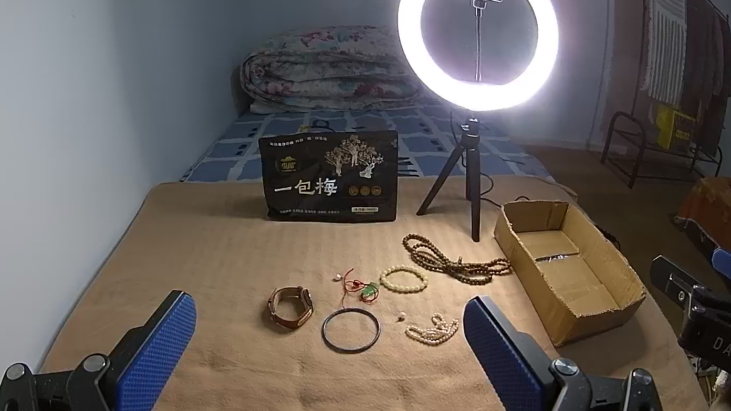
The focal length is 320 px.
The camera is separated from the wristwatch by 43 centimetres.
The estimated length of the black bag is 23 centimetres.
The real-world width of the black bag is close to 16 centimetres.
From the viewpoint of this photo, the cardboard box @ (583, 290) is 37 centimetres away.
